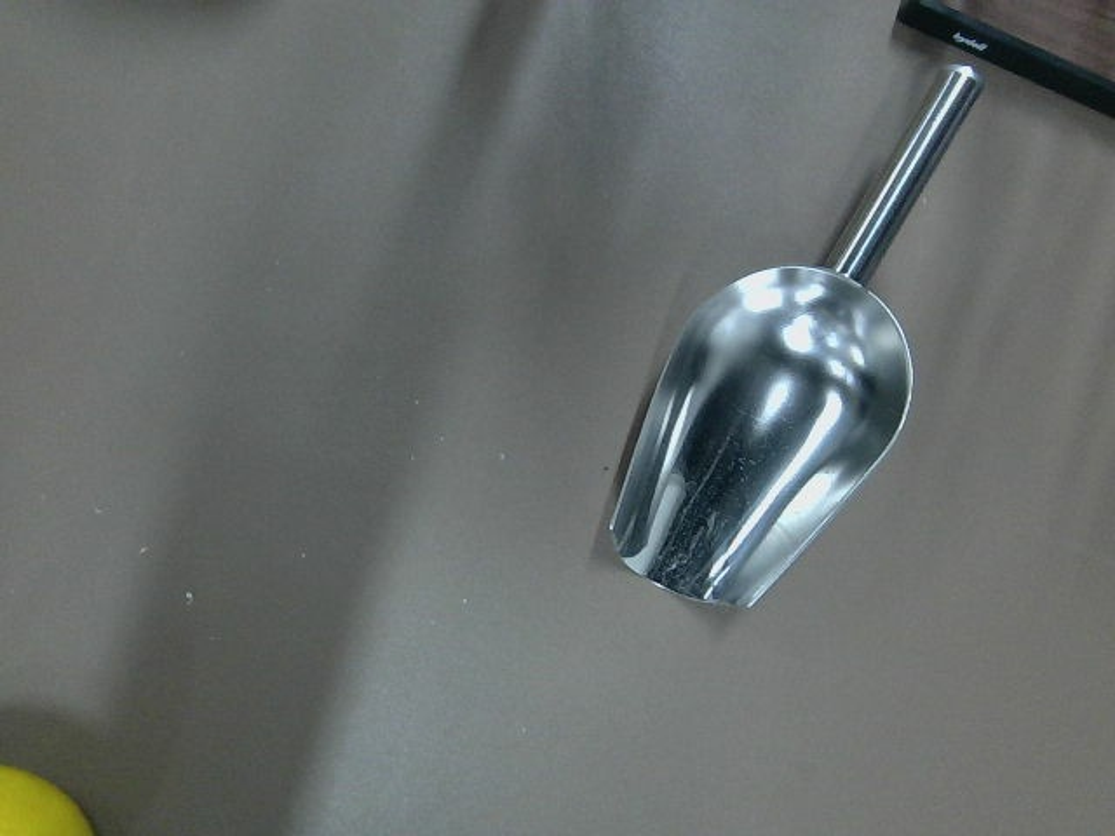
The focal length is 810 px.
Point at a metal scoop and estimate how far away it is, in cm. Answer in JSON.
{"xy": [779, 401], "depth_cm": 33.1}
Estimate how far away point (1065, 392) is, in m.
0.372
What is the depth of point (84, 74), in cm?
33.5
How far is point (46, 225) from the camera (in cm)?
33.2
